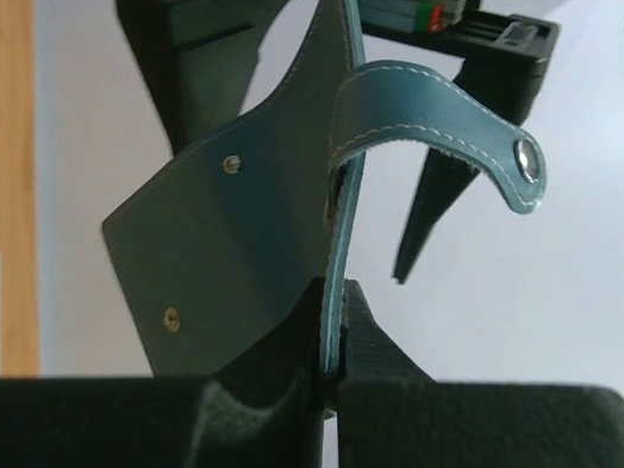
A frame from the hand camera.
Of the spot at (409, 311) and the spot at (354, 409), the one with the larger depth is the spot at (409, 311).
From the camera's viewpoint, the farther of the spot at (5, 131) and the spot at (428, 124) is the spot at (5, 131).
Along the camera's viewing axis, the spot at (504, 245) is 76.5 centimetres out.
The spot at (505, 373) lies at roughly 75.2 centimetres from the camera.
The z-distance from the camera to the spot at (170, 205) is 17.7 centimetres.
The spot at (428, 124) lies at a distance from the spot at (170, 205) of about 10.8 centimetres.
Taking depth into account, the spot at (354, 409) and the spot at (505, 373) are 80.1 centimetres apart.
